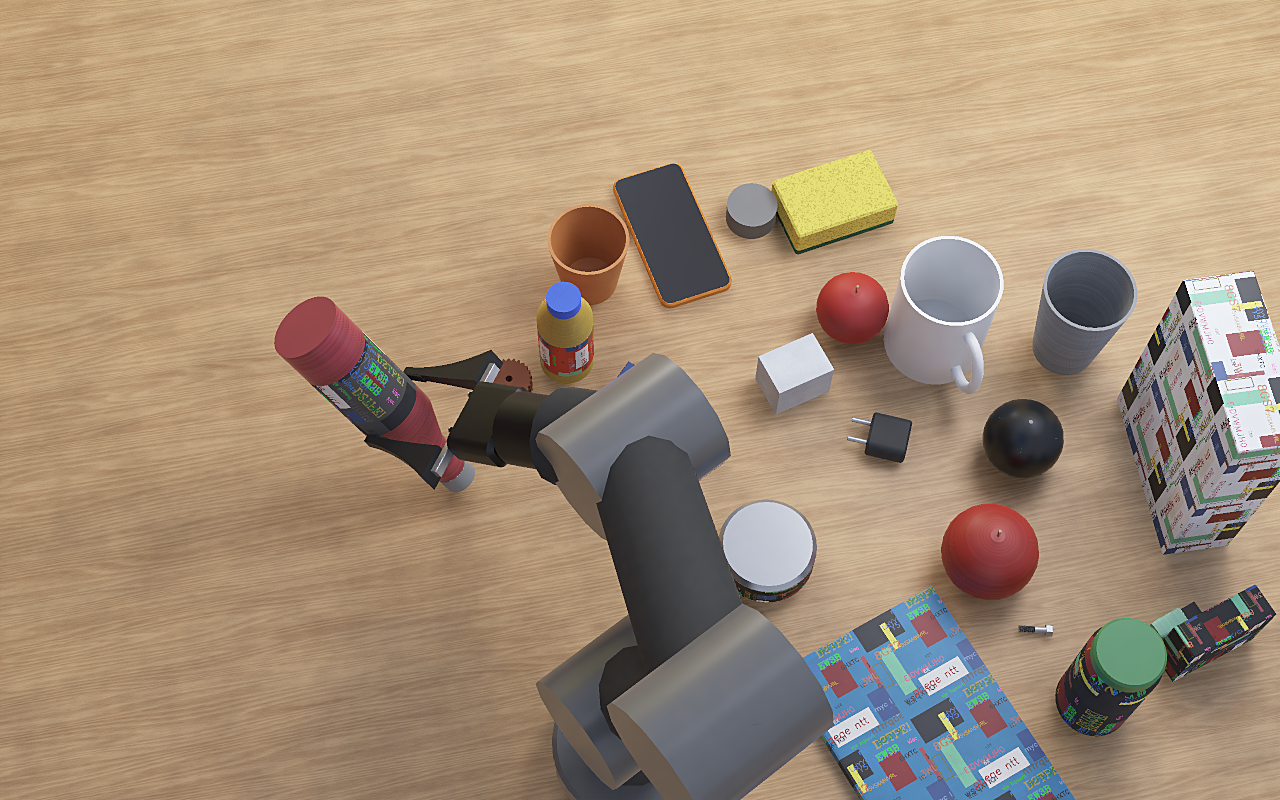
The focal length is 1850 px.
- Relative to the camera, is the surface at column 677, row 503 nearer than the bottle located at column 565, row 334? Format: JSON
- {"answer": true}
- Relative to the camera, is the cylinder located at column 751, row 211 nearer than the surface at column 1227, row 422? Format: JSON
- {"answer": false}
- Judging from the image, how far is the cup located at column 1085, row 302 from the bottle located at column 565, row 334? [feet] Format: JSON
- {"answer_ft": 1.6}
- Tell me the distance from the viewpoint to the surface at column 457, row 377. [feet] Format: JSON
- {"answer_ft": 5.0}
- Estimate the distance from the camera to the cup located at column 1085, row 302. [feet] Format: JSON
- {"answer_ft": 5.5}
